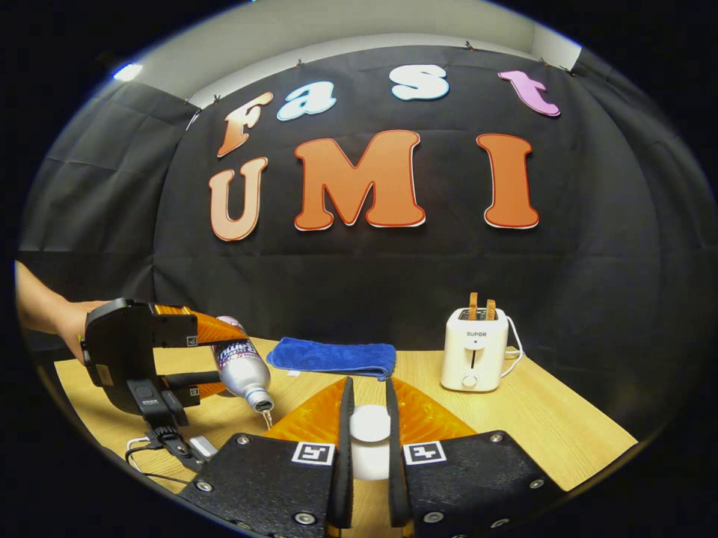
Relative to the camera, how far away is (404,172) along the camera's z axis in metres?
0.547

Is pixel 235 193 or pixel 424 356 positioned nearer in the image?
pixel 424 356

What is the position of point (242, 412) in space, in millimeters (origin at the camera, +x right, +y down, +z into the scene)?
(-210, 287, 310)

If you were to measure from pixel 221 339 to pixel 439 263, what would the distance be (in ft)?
1.601

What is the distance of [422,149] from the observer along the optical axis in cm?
52.9

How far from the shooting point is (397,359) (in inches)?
21.91

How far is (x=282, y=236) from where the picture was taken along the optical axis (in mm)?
646

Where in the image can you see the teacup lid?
(369, 433)

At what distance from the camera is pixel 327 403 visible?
0.352 feet

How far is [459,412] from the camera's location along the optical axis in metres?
0.302

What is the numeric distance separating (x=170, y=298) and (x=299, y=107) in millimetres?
1003

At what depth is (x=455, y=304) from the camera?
55.2 centimetres

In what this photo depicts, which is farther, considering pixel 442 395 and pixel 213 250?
pixel 213 250

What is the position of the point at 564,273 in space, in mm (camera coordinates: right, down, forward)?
(524, 7, 439)

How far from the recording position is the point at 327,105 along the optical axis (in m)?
0.610

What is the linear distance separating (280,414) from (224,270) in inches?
22.45

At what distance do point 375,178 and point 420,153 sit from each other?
0.473ft

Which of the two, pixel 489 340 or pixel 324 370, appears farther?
pixel 324 370
